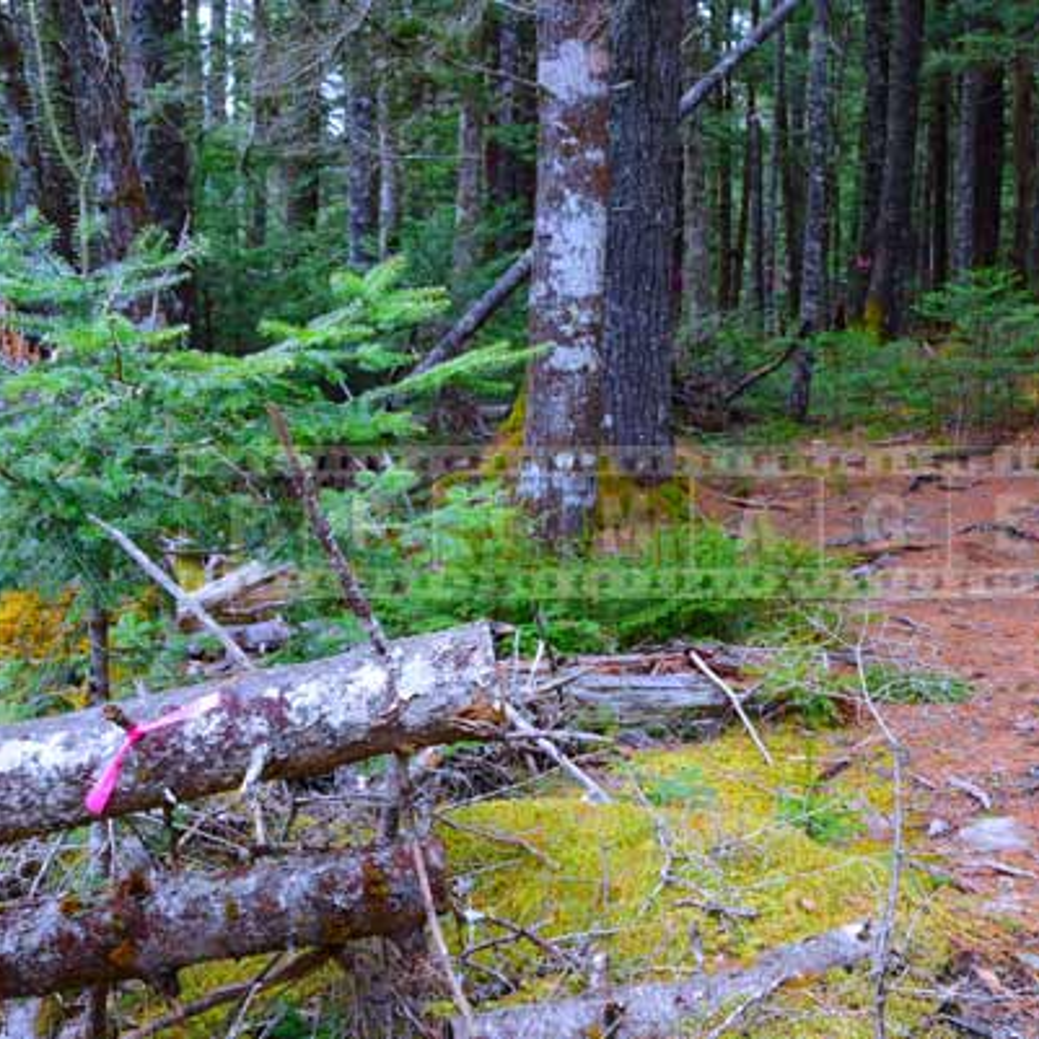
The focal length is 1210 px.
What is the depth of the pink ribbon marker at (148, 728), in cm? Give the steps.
Edges: (87, 813), (216, 691)
True span parallel to the image plane ≈ 38.2 cm
Apparent span = sqrt((216 - 87)^2 + (813 - 691)^2) = 178 px
Depth = focal length * true span / apparent span = 1210 * 38.2 / 178 = 259.7 cm
